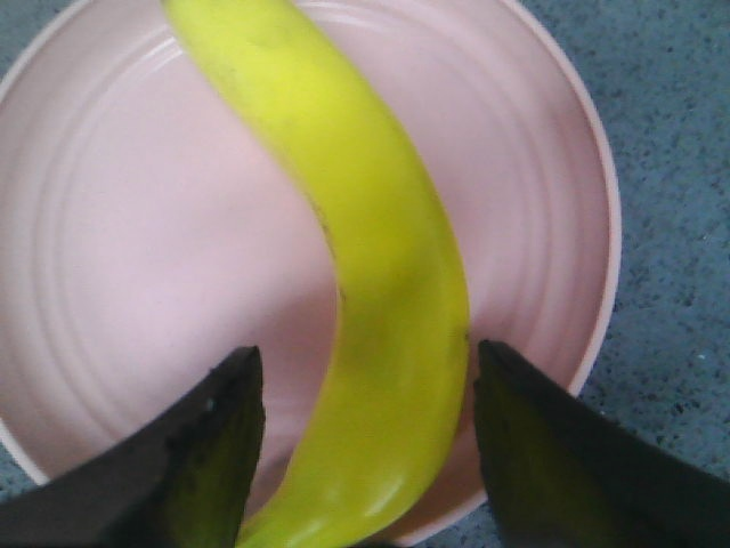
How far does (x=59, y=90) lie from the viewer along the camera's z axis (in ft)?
0.639

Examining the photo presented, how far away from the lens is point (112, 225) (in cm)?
19.3

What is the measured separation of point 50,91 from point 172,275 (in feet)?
0.247

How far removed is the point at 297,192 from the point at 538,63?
8.9cm

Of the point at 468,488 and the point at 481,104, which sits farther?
the point at 481,104

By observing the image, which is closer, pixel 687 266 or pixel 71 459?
pixel 71 459

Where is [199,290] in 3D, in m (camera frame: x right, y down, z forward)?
(-0.056, 0.013, 0.188)

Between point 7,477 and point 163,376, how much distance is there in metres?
0.060

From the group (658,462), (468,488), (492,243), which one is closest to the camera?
(658,462)

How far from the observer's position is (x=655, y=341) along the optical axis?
183 mm

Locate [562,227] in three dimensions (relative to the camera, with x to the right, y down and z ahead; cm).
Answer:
(6.2, -0.7, 17.7)

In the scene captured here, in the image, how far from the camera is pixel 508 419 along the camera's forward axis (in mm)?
96

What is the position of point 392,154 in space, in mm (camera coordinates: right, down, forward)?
(8, -28, 161)

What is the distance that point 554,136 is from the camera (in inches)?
7.04

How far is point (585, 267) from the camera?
0.170 metres

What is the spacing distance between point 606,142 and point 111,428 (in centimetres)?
16.8

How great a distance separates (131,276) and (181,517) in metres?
0.136

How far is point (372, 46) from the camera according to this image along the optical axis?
203 mm

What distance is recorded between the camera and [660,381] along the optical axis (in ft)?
0.592

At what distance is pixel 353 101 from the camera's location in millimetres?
163

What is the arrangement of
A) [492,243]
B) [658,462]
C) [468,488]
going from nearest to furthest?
[658,462] → [468,488] → [492,243]
